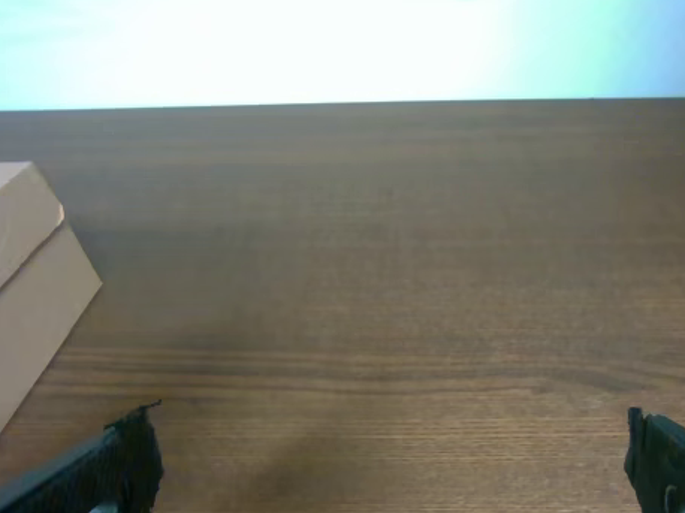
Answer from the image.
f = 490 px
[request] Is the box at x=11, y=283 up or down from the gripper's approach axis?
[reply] down
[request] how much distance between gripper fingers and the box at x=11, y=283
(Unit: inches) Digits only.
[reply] 10.7
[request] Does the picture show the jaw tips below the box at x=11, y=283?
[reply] yes
